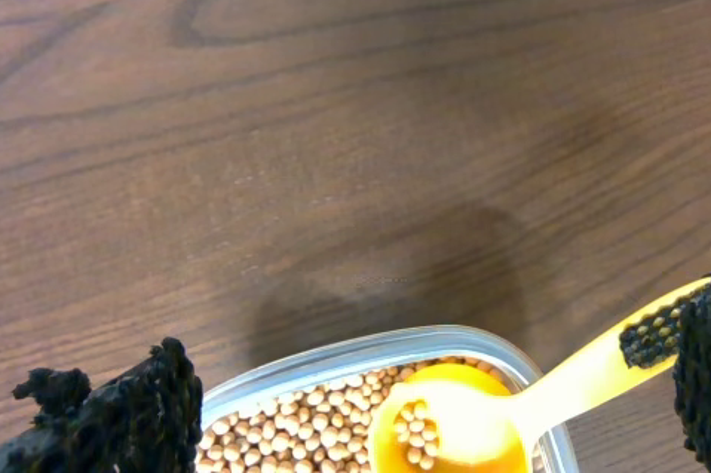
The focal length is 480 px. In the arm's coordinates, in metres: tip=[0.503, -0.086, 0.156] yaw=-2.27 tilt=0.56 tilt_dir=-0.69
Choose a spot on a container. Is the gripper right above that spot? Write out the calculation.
Container: at (397, 347)
Where the gripper would land: (422, 326)
Offset right in the picture ≈ -0.009 m
Offset up in the picture ≈ -0.008 m
Picture right, in the arm's axes = (cos(yaw), sin(yaw)) = (cos(-2.27), sin(-2.27)) = (-0.644, -0.765)
Picture up, in the arm's axes = (-sin(yaw), cos(yaw)) = (0.765, -0.644)
Move = offset right * picture right + offset up * picture up = -0.009 * (-0.644, -0.765) + (-0.008) * (0.765, -0.644) = (0.000, 0.012) m
Target = tip + move = (0.503, -0.086) + (0.000, 0.012) = (0.503, -0.074) m
Distance to move = sqrt(0.000^2 + 0.012^2) = 0.012 m
Lined up (within 0.02 m)? 0.012 < 0.02, so yes
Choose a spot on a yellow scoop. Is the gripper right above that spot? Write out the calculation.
Yellow scoop: at (492, 421)
Where the gripper would land: (422, 326)
Offset right in the picture ≈ 0.026 m
Offset up in the picture ≈ -0.034 m
Picture right, in the arm's axes = (cos(yaw), sin(yaw)) = (cos(-2.27), sin(-2.27)) = (-0.644, -0.765)
Picture up, in the arm's axes = (-sin(yaw), cos(yaw)) = (0.765, -0.644)
Move = offset right * picture right + offset up * picture up = 0.026 * (-0.644, -0.765) + (-0.034) * (0.765, -0.644) = (-0.043, 0.002) m
Target = tip + move = (0.503, -0.086) + (-0.043, 0.002) = (0.460, -0.084) m
Distance to move = sqrt((-0.043)^2 + 0.002^2) = 0.043 m
Lined up (within 0.02 m)? 0.043 >= 0.02, so no
